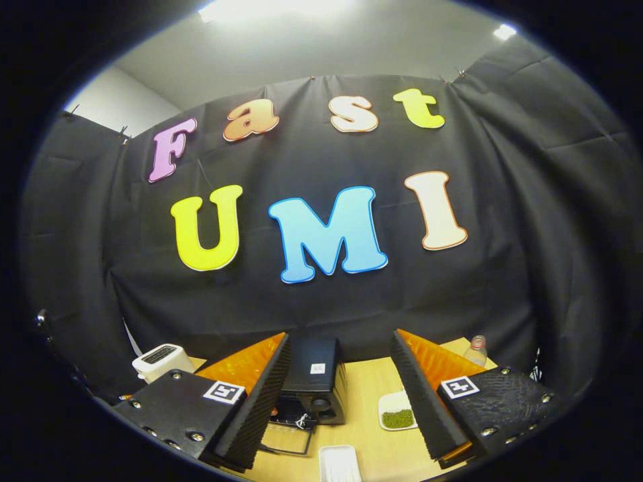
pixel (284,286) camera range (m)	0.659
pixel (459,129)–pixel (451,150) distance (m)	0.169
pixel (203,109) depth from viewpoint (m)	0.685
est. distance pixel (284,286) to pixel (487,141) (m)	1.035
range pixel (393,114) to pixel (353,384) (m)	1.061
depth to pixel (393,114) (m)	0.682
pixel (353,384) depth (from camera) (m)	0.464
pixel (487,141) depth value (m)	0.611
